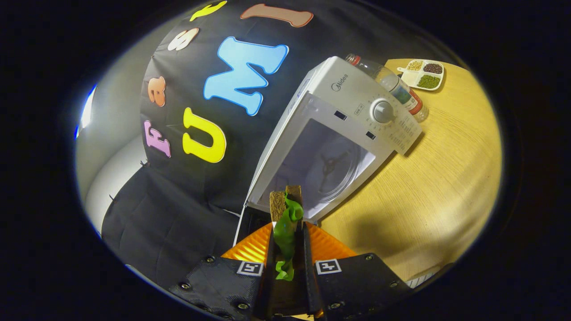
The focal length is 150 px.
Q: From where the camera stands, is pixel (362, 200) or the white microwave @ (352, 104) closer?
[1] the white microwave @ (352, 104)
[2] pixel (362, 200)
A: 1
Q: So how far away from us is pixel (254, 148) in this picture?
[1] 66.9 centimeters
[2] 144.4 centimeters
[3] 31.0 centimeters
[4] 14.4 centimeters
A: 1
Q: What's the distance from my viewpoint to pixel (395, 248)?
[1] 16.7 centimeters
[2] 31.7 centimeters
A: 1
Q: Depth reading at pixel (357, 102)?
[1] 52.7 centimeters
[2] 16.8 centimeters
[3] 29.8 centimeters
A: 2
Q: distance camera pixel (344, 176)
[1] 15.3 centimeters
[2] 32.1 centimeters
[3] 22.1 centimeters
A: 2
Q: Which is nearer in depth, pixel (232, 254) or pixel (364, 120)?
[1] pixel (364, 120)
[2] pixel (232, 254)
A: 2
